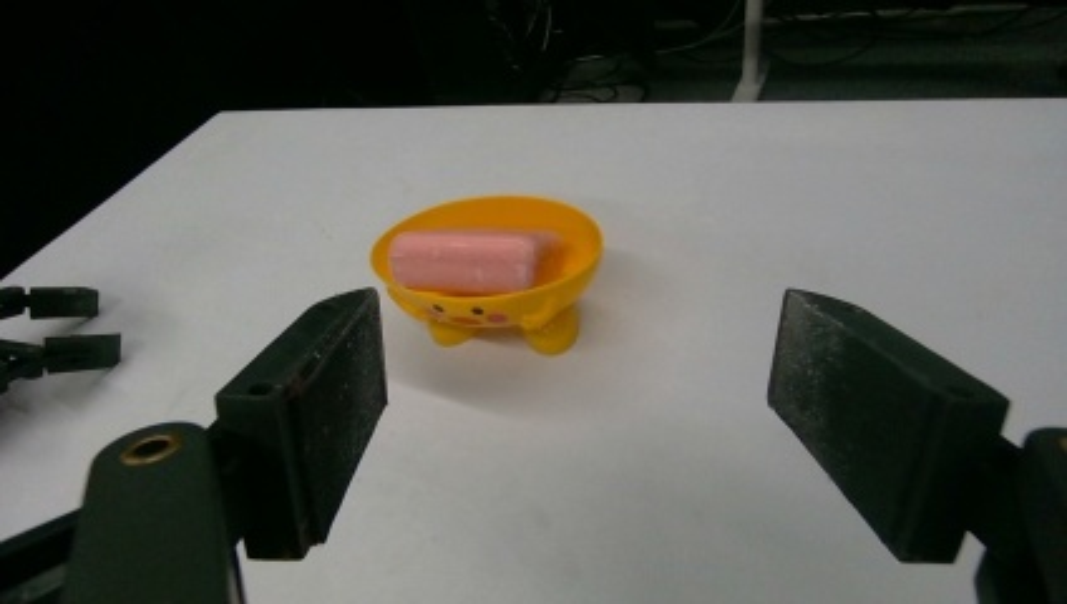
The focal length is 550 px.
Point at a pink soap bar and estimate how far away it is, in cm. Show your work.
Pixel: (469, 262)
Edges: (471, 230), (471, 293)
Span in the image = 293 - 230 = 63 px
Real span ≈ 2.9 cm
Depth = focal length · real span / span in the image = 550 · 2.9 / 63 = 25.3 cm
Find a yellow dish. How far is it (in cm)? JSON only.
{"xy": [534, 310], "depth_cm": 25.5}
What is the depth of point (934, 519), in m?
0.070
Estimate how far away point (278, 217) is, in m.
0.457
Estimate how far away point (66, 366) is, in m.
0.352
